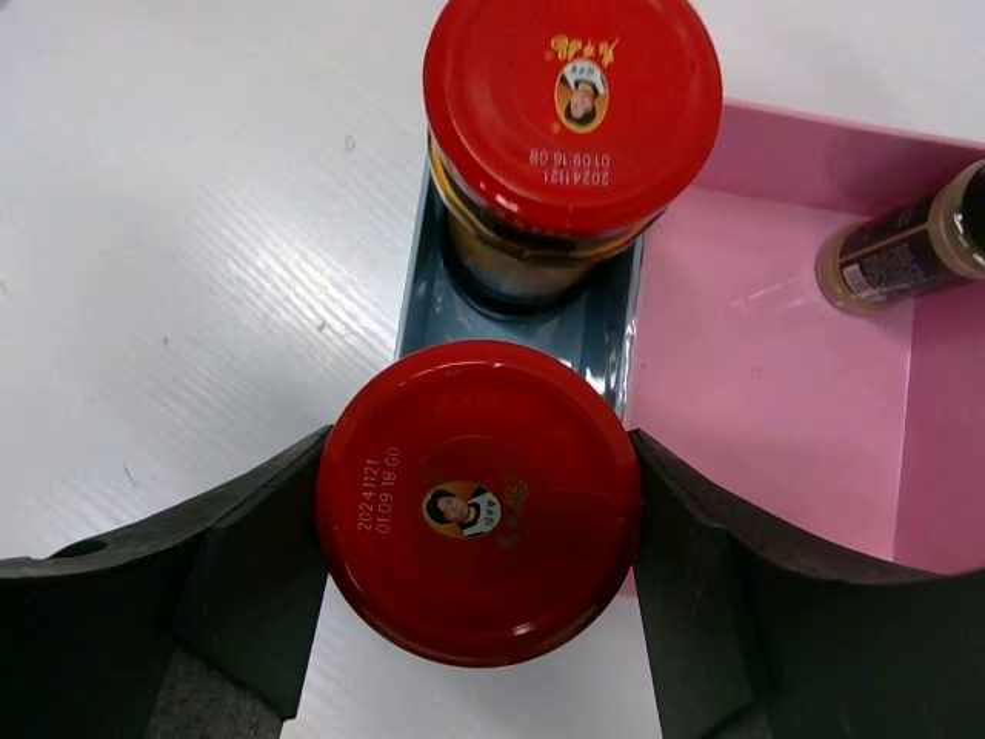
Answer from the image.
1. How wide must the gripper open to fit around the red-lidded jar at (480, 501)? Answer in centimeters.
~6.4 cm.
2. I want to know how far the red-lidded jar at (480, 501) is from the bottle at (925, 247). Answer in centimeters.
~18.8 cm.
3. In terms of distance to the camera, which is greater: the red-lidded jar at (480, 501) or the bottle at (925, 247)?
The bottle.
